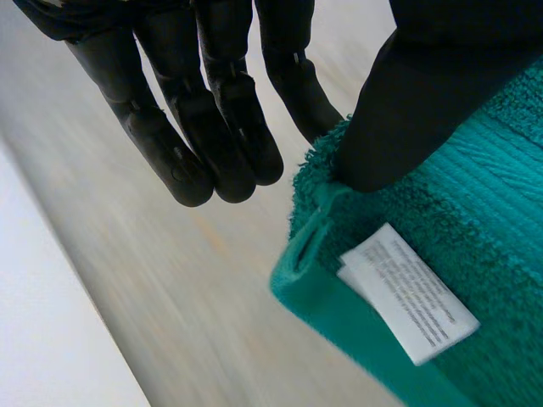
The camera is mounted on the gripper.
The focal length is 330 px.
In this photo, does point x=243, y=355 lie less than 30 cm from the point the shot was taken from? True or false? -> false
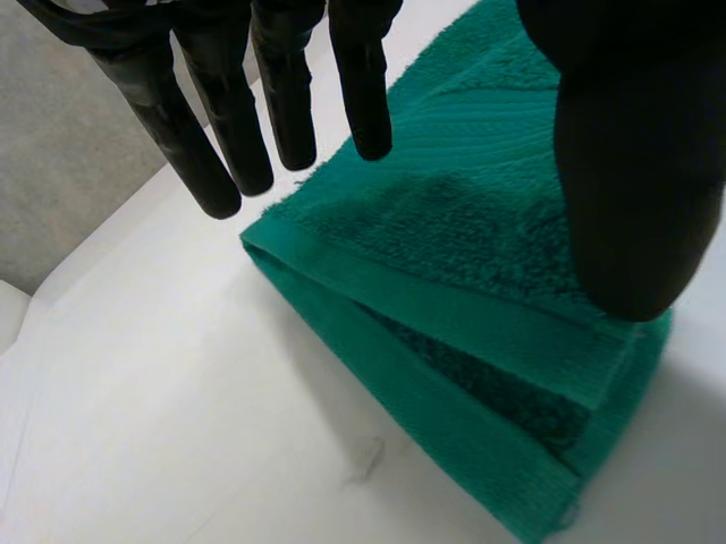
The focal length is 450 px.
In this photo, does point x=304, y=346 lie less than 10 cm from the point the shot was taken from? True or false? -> false
